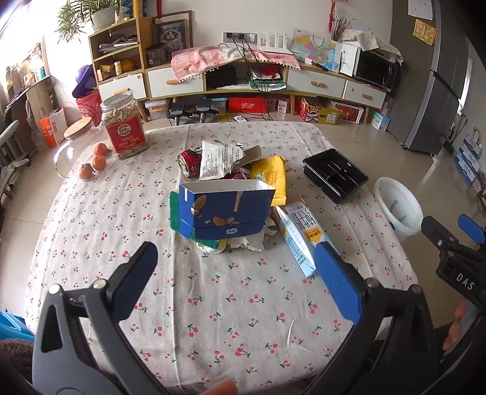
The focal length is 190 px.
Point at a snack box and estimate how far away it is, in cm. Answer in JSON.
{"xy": [220, 209], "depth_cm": 19.5}
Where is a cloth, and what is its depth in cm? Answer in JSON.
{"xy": [243, 314], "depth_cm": 19.8}
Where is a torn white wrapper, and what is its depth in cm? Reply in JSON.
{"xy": [218, 159], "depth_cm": 31.3}
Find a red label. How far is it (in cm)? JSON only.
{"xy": [127, 135], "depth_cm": 37.1}
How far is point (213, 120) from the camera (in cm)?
119.8
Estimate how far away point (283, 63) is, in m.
0.970
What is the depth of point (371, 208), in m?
0.320
